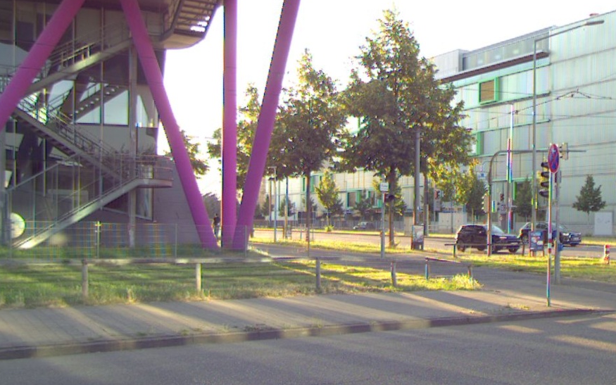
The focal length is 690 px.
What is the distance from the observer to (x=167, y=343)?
30.0 ft

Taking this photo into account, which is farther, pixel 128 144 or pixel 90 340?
pixel 128 144

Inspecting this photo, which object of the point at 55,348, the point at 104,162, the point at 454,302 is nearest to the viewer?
the point at 55,348

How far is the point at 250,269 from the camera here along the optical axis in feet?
67.7

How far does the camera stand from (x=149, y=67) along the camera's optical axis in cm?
3169

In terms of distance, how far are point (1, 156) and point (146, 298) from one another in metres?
28.0

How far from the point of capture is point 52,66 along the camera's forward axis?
30.5 meters

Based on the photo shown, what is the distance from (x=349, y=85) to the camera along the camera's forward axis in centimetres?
4095

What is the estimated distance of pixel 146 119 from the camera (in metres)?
38.4

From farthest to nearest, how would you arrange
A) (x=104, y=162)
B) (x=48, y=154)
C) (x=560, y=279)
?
(x=48, y=154) → (x=104, y=162) → (x=560, y=279)

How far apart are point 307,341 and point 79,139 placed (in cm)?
2709

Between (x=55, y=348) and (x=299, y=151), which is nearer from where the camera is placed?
(x=55, y=348)

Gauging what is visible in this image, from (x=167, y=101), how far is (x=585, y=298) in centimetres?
2193

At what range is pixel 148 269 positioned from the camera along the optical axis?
20.1m

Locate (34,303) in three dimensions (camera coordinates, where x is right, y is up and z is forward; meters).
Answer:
(-4.49, -1.77, 11.66)

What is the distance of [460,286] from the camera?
1580cm

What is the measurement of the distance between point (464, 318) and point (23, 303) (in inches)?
291

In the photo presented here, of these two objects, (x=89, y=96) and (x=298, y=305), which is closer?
(x=298, y=305)

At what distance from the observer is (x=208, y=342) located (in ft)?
30.2

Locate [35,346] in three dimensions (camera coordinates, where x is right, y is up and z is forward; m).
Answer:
(-3.33, -1.83, 8.67)

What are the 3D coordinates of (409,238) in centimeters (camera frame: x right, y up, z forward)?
(547, -238, 3679)

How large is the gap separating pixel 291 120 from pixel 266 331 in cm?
4032

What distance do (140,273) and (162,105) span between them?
1442 cm
